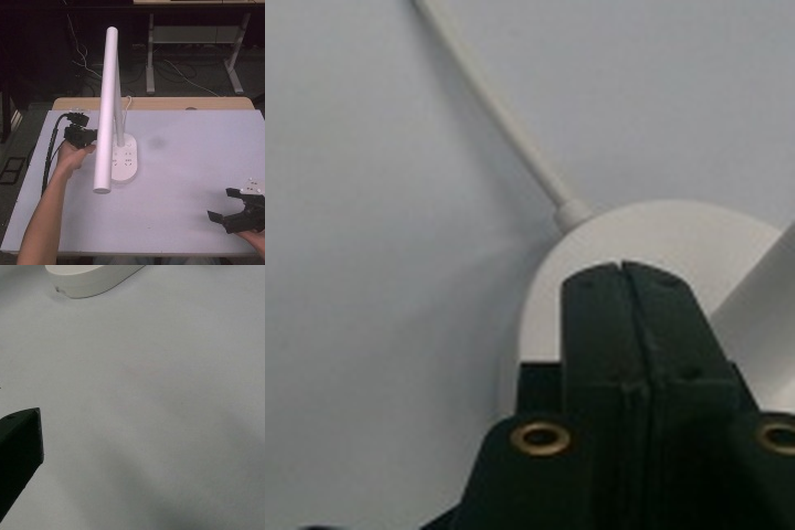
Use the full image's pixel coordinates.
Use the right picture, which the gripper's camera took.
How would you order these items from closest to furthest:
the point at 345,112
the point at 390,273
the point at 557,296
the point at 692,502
1. the point at 692,502
2. the point at 557,296
3. the point at 390,273
4. the point at 345,112

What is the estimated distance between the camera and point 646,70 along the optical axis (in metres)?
0.259

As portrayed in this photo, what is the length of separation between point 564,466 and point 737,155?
0.662ft

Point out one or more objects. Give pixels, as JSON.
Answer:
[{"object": "white cable", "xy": [466, 66]}]

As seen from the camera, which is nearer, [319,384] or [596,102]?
[319,384]

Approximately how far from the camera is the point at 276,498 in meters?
0.159

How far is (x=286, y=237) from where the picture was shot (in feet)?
0.632

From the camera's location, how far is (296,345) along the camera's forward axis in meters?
0.178

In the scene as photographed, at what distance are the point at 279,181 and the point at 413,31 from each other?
7.6cm

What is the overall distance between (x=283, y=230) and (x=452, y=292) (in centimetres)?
4.9

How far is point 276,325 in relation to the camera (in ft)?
0.590

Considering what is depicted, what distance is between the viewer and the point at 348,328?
7.20 inches

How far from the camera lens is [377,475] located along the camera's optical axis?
16.6 cm

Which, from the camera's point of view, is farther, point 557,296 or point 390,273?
point 390,273

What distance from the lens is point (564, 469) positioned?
66mm

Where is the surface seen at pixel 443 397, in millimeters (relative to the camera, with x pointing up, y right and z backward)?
(-33, -22, -179)

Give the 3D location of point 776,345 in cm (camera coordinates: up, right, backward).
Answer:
(-1.6, 4.8, -13.6)

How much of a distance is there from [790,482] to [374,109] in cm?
18.7
